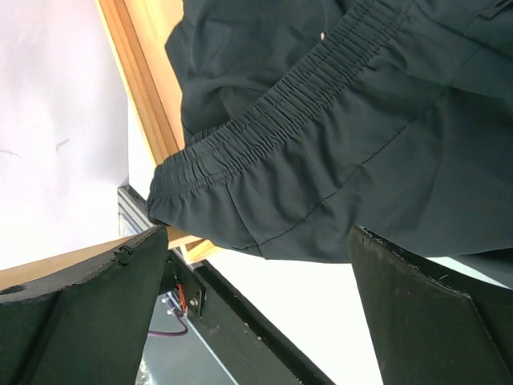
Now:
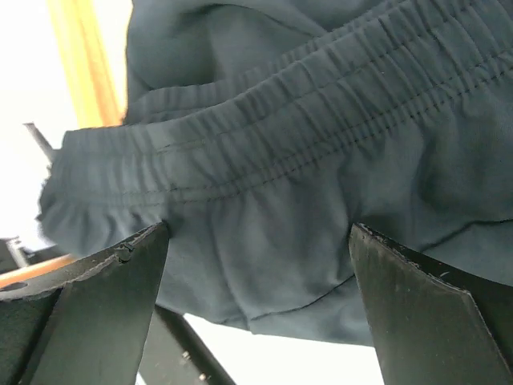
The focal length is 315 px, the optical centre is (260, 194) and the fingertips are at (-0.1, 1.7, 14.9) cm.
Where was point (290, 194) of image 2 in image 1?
[262, 166]
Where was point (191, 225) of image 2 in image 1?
[220, 191]
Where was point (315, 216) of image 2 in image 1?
[277, 175]
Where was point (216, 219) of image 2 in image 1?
[229, 185]
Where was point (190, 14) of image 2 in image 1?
[210, 93]
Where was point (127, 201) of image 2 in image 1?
[188, 188]
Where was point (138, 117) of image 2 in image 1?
[189, 144]
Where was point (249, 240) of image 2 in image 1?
[248, 193]
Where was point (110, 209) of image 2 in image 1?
[180, 194]
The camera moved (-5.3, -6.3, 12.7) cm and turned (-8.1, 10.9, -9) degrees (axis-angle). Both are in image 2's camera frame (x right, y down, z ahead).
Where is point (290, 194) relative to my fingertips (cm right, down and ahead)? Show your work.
In image 1: (262, 166)
Lens distortion: small
Corrected for the turn = (262, 166) rotated by (8.1, -10.9, 9) degrees = (209, 115)
Parallax in x = 209 - 290 = -81 px
Pixels from centre = 209 - 260 = -51 px
Depth = (focal length * move right - pixels from centre * move ahead) / parallax = (315 * (-5.3) - (-51) * 12.7) / (-81) = (-1669.5 - (-647.7)) / (-81) = -1021.8 / (-81) = 12.6 cm
Right of the camera = (x - centre x) * depth / focal length = (290 - 260) * 12.6 / 315 = 1.2 cm
Down from the camera = (y - centre y) * depth / focal length = (194 - 194) * 12.6 / 315 = 0.0 cm
From the fingertips = (right, down, depth) - fingertips = (1.2, 0.0, 12.6) - (-0.1, 1.7, 14.9) = (1.3, -1.7, -2.3) cm
Between the fingers? no
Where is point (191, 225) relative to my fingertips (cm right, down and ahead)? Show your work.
In image 1: (220, 191)
Lens distortion: small
Corrected for the turn = (220, 191) rotated by (8.1, -10.9, 9) degrees = (161, 134)
Parallax in y = 134 - 225 = -91 px
Pixels from centre = 134 - 194 = -60 px
Depth = (focal length * move down - pixels from centre * move ahead) / parallax = (315 * (-6.3) - (-60) * 12.7) / (-91) = (-1984.5 - (-762)) / (-91) = -1222.5 / (-91) = 13.4 cm
Right of the camera = (x - centre x) * depth / focal length = (191 - 260) * 13.4 / 315 = -2.9 cm
Down from the camera = (y - centre y) * depth / focal length = (225 - 194) * 13.4 / 315 = 1.3 cm
From the fingertips = (right, down, depth) - fingertips = (-2.9, 1.3, 13.4) - (-0.1, 1.7, 14.9) = (-2.8, -0.4, -1.5) cm
Between the fingers? maybe
